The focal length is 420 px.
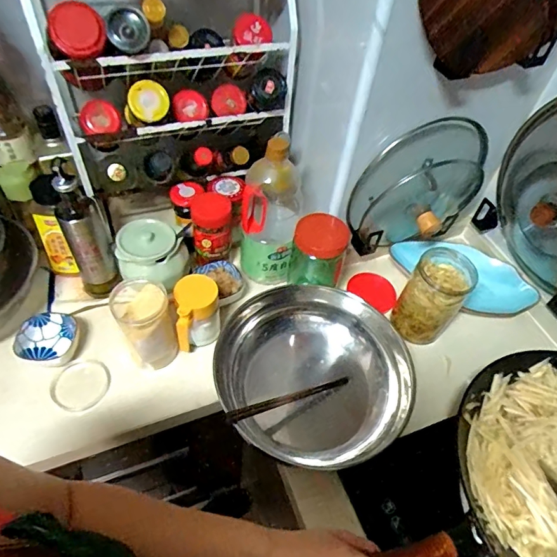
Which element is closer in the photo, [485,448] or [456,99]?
[485,448]

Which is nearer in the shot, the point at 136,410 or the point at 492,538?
the point at 492,538

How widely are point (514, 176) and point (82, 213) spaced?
755 millimetres

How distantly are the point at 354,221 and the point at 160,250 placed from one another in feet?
1.163

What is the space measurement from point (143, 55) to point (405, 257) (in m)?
0.616

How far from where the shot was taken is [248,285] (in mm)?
827

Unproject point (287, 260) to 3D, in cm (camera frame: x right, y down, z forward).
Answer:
(1.7, -3.4, 79.4)

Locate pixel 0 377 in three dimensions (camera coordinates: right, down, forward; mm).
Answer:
(-450, 161, 685)

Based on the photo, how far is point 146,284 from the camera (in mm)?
663

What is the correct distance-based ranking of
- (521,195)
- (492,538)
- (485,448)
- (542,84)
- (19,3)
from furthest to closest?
(521,195), (542,84), (19,3), (485,448), (492,538)

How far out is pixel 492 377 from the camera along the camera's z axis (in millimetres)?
602

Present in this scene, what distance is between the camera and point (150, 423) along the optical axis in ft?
2.170

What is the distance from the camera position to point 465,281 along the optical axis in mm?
720

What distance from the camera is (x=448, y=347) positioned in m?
0.832

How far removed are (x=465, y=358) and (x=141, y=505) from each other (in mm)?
658

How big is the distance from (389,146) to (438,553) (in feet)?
1.827

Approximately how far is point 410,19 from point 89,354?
26.99 inches

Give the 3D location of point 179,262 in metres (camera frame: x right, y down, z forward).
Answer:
(-0.181, -0.029, 0.777)

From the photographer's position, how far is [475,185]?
84.1cm

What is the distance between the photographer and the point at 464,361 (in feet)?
2.742

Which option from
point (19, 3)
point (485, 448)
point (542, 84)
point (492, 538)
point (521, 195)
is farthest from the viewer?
point (521, 195)

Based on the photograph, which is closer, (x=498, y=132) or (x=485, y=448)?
(x=485, y=448)

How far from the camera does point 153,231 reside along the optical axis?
753 mm
